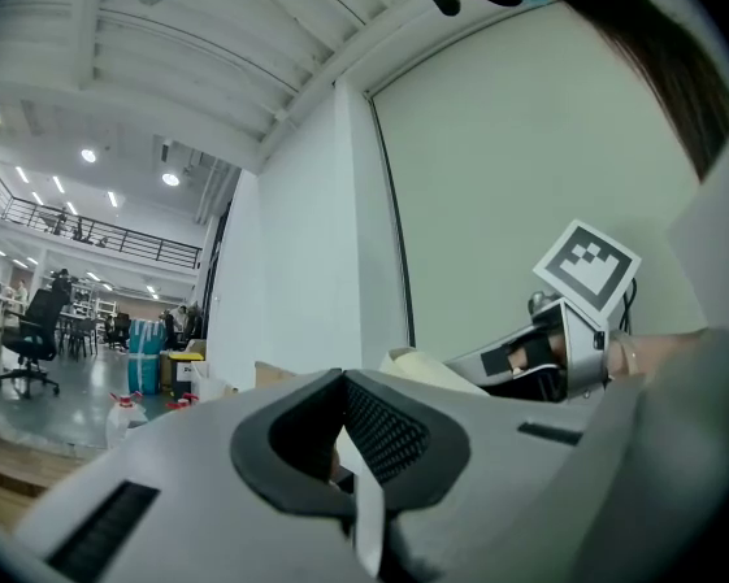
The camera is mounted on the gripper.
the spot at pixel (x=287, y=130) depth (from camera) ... 1294 millimetres
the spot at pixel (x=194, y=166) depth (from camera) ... 3598 millimetres
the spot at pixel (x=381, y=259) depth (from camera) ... 631 millimetres
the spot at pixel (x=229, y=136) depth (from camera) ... 1233 millimetres
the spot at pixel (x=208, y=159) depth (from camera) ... 3596 millimetres
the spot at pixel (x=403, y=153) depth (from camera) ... 769 millimetres
